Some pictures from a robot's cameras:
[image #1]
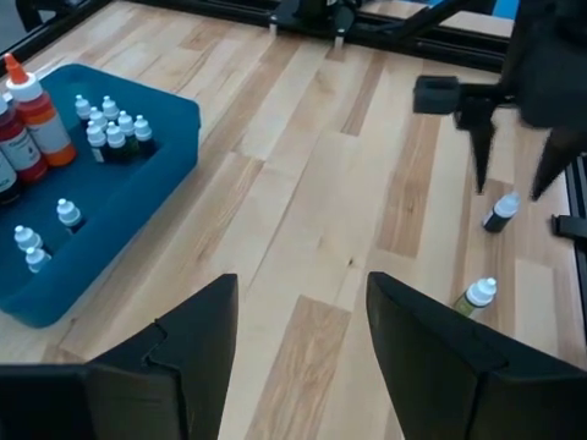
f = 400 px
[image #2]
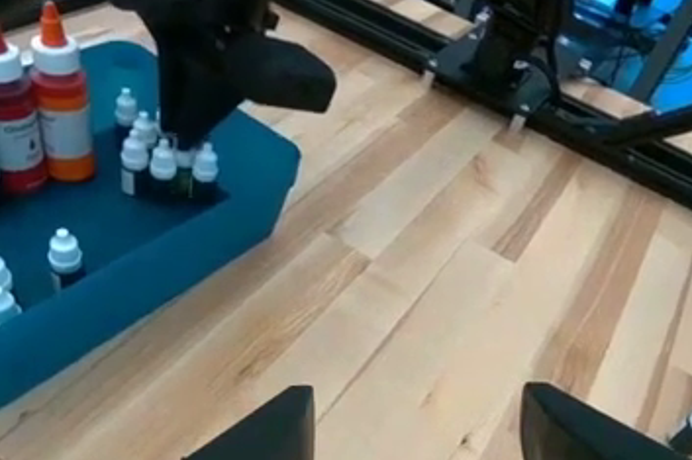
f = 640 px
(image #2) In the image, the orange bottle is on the left.
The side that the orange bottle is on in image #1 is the left.
